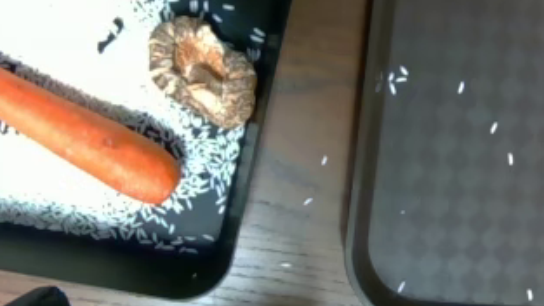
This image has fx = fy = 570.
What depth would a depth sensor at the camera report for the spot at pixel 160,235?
31.8 centimeters, roughly.
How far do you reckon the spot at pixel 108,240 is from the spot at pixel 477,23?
Roughly 23.5 centimeters in a straight line.
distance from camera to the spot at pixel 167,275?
Maybe 30.9 centimeters.
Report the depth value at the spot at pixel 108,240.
The camera is 31.8 centimeters from the spot at pixel 108,240.
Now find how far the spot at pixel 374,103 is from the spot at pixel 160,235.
Around 13.7 centimeters.
